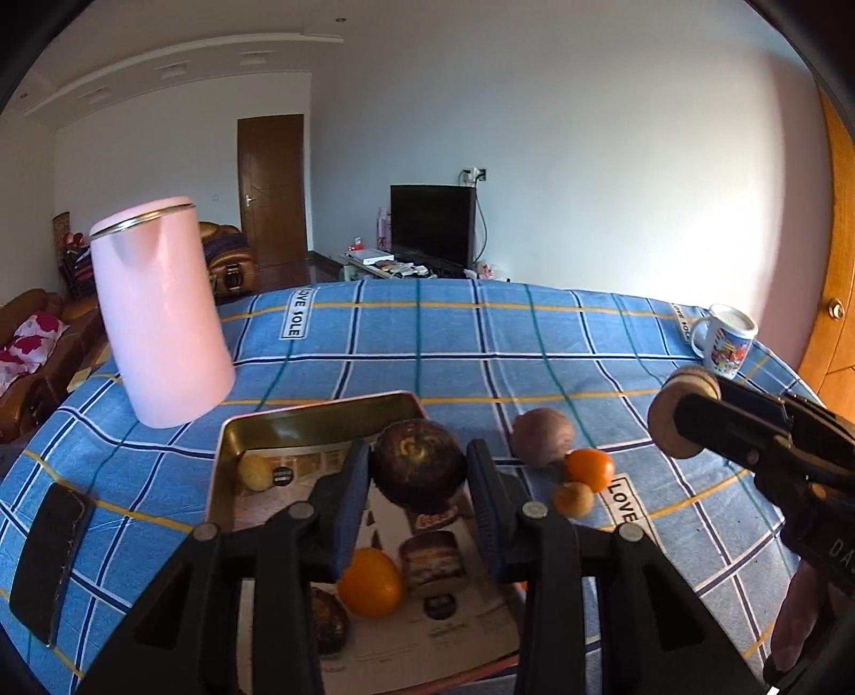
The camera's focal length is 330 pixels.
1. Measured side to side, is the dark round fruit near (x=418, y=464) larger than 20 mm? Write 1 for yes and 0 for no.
1
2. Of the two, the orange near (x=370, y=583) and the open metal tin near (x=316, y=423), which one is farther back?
Probably the open metal tin.
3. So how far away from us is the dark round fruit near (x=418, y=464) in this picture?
4.4 in from the camera.
